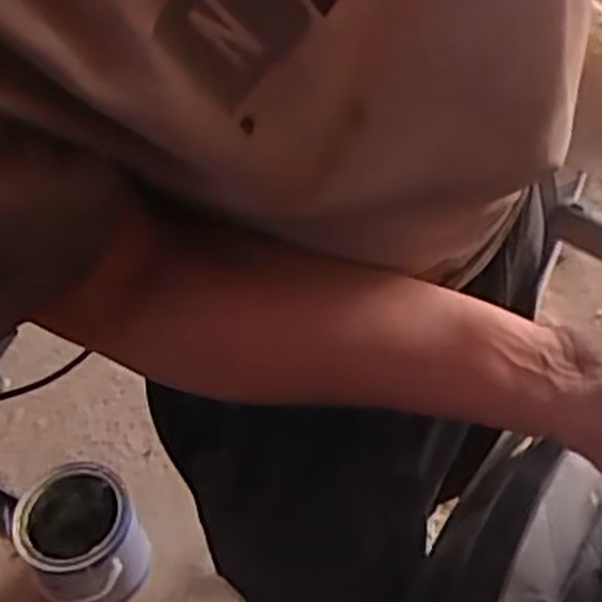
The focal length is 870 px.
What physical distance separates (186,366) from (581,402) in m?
0.202

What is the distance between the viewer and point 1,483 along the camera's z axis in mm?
1390

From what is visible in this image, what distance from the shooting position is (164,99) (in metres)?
0.260

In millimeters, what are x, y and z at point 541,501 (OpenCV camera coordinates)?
(151, 126, 545)

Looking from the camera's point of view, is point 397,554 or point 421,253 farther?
point 397,554

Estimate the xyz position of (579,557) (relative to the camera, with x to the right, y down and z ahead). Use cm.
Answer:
(16.4, 15.1, 51.3)

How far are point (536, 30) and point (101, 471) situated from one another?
1.032 m

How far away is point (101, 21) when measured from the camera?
0.769 ft

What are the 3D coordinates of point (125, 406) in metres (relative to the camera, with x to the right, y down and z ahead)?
(-0.294, 0.176, 1.456)

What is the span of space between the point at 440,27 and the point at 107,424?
3.978ft

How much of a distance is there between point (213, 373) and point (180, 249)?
0.184ft

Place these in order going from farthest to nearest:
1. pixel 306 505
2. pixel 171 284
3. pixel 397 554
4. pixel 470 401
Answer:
pixel 397 554 → pixel 306 505 → pixel 470 401 → pixel 171 284

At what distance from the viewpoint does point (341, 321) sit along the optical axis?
412mm

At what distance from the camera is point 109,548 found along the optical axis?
1166 millimetres

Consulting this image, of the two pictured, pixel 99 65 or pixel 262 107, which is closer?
pixel 99 65

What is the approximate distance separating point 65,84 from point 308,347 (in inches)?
7.70

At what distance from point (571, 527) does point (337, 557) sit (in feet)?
0.476

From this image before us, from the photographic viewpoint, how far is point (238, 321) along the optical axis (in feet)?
1.274

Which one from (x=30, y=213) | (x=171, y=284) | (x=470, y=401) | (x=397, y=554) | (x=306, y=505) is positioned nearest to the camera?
(x=30, y=213)

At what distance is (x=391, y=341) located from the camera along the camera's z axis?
0.422 meters

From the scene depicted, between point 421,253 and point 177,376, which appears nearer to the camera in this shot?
point 177,376

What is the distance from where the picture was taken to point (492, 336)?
0.436m

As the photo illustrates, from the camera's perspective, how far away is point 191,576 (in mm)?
1242
